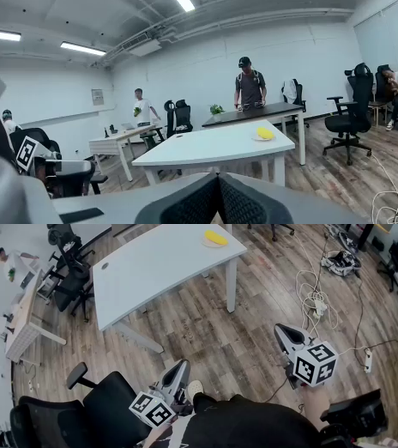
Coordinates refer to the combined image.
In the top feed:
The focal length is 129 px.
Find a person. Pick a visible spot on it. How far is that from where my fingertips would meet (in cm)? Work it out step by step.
Where the fingertips would meet: at (209, 170), depth ≈ 10.7 cm
Person: at (247, 88), depth ≈ 214.5 cm
Ahead = object depth − fingertip depth = 214.5 − 10.7 = 203.8 cm
Right of the fingertips ≈ 50.7 cm
Down from the fingertips ≈ -41.9 cm
Distance = √(ahead² + right² + down²) = √(203.8² + 50.7² + (-41.9)²) = 214.2 cm
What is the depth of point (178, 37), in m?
3.187
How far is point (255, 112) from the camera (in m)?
1.690
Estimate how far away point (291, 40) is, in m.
3.063
